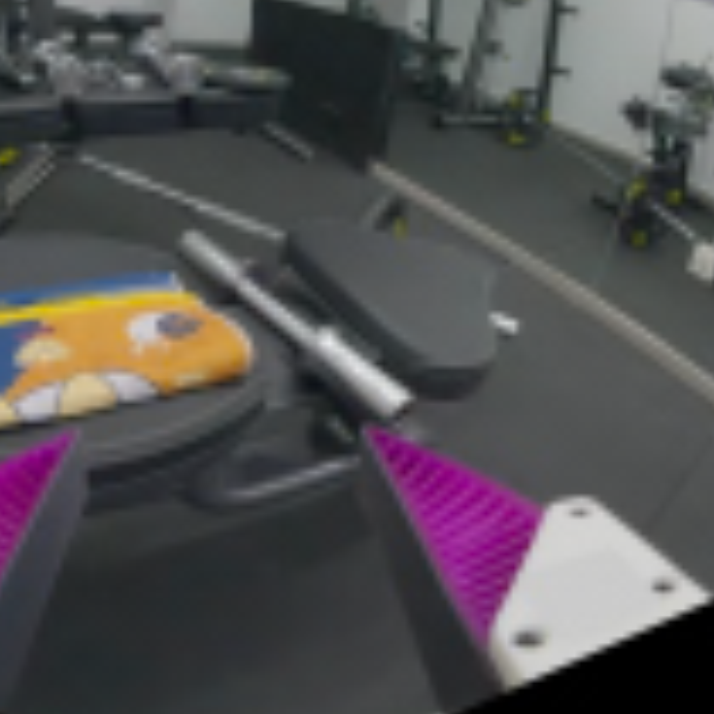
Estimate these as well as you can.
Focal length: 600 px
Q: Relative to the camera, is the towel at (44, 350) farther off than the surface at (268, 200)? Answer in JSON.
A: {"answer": false}
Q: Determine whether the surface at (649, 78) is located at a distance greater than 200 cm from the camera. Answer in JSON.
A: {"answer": true}
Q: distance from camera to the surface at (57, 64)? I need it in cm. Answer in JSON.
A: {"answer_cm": 90.0}
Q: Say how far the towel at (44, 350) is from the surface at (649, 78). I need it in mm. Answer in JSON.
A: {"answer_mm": 5144}
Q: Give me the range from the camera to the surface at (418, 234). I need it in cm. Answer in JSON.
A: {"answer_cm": 238.8}
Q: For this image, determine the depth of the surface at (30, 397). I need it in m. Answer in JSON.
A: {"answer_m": 0.439}
